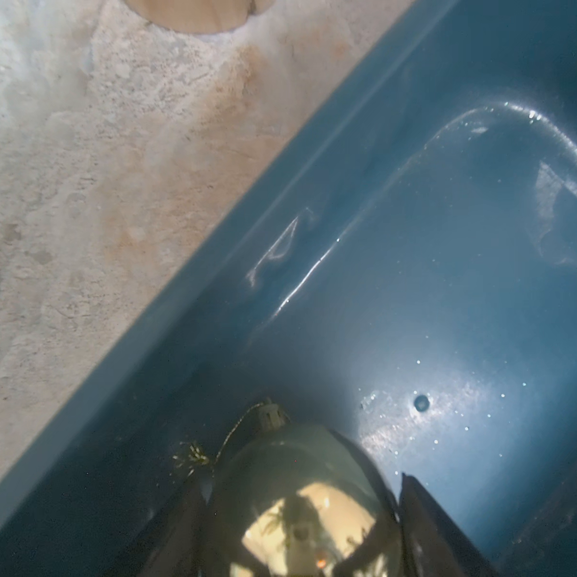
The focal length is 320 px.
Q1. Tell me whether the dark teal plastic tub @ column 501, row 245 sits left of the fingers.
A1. no

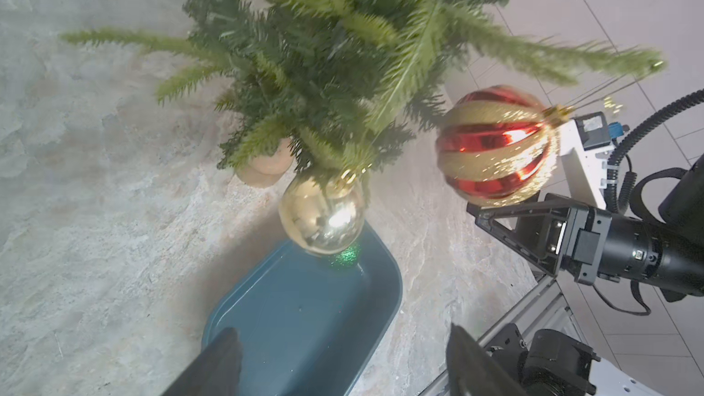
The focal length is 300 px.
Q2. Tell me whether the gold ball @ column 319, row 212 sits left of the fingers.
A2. yes

